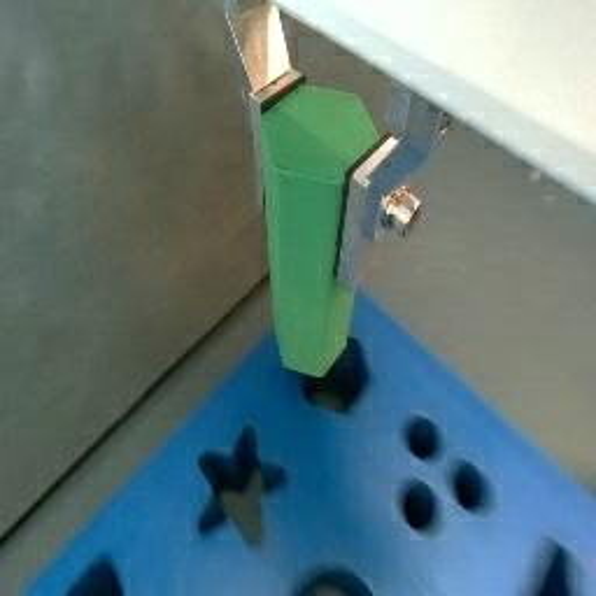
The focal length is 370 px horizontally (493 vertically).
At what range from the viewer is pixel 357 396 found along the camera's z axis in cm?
23.8

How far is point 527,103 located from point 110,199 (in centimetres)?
24.4

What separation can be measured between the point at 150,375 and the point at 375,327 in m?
0.159

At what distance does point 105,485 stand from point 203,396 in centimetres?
7.4

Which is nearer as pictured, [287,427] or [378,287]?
[287,427]

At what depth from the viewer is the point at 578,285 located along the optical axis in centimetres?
30.1

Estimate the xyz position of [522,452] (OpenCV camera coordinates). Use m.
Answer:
(0.118, 0.058, 0.184)

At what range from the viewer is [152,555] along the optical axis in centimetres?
16.8

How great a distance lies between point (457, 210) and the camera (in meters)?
0.348

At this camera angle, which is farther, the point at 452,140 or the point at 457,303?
the point at 452,140

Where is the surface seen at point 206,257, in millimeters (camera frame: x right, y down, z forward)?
(-65, -25, 280)

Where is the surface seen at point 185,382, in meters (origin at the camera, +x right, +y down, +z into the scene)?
(-0.078, 0.046, 0.269)

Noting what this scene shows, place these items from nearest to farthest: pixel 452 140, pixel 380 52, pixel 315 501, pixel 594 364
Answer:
pixel 380 52 < pixel 315 501 < pixel 594 364 < pixel 452 140

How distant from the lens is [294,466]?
18.5 cm

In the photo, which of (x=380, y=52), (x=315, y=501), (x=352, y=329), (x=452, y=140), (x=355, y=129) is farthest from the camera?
(x=452, y=140)

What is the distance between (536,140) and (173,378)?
25.2 centimetres

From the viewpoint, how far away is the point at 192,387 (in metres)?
0.267

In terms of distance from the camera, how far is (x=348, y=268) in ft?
0.425

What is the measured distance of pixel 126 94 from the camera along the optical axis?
249mm

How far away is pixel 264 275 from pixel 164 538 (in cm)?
17.4

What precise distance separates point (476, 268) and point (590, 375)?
0.098m

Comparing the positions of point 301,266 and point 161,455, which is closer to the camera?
point 301,266

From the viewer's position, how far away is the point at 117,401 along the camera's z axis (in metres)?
0.247
